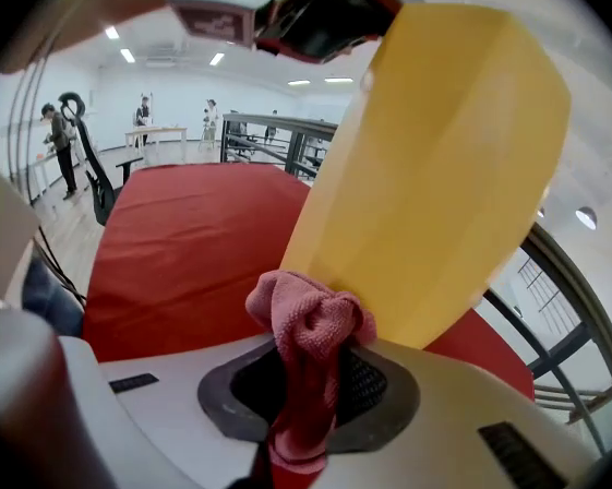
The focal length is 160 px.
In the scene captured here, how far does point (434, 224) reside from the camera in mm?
73

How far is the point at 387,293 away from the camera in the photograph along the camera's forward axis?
0.281 feet

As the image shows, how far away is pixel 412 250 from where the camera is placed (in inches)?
3.10

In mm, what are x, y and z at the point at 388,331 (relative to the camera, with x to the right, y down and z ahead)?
(53, 56, 91)

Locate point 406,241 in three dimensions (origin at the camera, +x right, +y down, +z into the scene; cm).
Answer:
(5.4, -0.2, 8.0)

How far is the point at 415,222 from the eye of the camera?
0.077 m

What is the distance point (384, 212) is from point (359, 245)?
0.88 inches

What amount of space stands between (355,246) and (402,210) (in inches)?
1.26

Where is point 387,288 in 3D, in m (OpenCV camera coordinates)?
(0.046, 0.025, 0.085)

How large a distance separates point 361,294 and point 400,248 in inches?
1.34

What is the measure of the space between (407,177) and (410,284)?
0.059 meters

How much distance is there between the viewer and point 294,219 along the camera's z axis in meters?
0.366

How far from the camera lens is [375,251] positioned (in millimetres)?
86

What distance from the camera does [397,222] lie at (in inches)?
3.16

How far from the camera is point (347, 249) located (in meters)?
0.091

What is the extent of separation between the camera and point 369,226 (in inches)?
3.33
